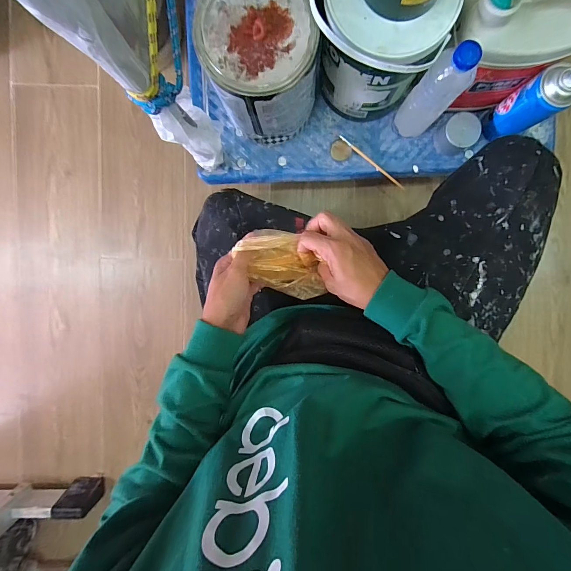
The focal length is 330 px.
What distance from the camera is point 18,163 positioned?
0.797 m

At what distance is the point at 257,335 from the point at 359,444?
0.223 metres

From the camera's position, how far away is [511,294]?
1.355ft

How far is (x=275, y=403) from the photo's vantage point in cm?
37.3

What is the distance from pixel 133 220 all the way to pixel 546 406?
821 mm

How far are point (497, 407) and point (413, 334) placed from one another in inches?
4.24

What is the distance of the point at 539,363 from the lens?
0.774 m

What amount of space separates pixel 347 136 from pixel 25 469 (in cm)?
107.3

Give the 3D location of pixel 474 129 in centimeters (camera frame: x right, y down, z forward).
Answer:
(32.8, -27.0, 53.5)

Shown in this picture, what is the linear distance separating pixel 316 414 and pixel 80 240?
2.402ft

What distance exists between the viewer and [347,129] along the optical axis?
59.9 centimetres

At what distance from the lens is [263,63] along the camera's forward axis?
407 millimetres

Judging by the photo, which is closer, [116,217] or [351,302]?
[351,302]

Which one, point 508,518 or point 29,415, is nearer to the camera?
point 508,518

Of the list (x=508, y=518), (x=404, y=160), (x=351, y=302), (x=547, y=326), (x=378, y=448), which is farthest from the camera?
(x=547, y=326)

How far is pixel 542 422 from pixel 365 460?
0.592 ft

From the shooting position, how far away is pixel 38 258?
2.615 feet

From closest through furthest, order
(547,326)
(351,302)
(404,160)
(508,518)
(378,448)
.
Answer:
(508,518), (378,448), (351,302), (404,160), (547,326)

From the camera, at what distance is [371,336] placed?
0.410 metres

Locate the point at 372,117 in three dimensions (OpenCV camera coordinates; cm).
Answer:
(15.9, -30.5, 57.0)

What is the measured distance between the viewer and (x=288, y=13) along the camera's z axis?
397 millimetres

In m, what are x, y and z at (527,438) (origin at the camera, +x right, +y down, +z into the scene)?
(0.238, 0.149, 0.317)

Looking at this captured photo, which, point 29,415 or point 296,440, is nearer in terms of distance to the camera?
point 296,440
